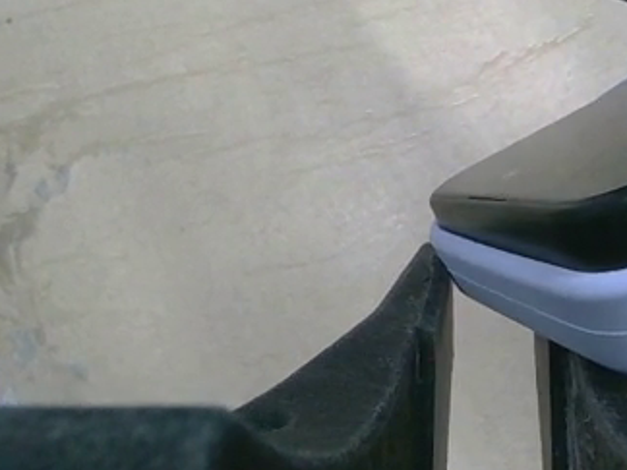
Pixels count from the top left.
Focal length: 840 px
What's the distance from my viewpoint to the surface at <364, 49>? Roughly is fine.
11 in
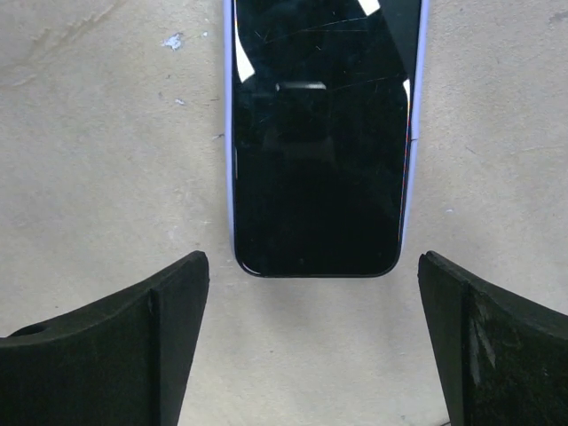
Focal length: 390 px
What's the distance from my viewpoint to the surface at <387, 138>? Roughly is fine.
6 in
